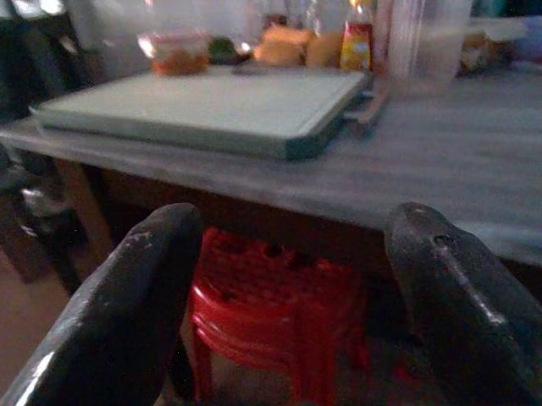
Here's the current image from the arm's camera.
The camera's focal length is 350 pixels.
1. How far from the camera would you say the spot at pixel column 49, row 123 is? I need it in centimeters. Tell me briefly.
Approximately 41.8 centimeters.
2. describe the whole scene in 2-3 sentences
A table with a greyish top holds a large pale board, with a clear tub, some orange-brown items and a yellow-labelled bottle towards the back. Red plastic stools that look stacked sit under the table. Two dark gripper fingers come in from the bottom left and right, and the image is dim and blurry.
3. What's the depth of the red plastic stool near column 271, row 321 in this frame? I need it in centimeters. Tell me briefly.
Around 50.5 centimeters.
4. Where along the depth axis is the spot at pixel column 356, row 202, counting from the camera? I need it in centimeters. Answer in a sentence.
The depth is 24.9 centimeters.
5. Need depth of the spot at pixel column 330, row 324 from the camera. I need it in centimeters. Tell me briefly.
50.9 centimeters.
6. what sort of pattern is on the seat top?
It has a lattice-like pattern of small holes or dimples.
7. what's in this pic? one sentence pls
A blurry view of a grey-topped table with a pale board and some food items and containers on it, and red plastic stools underneath.
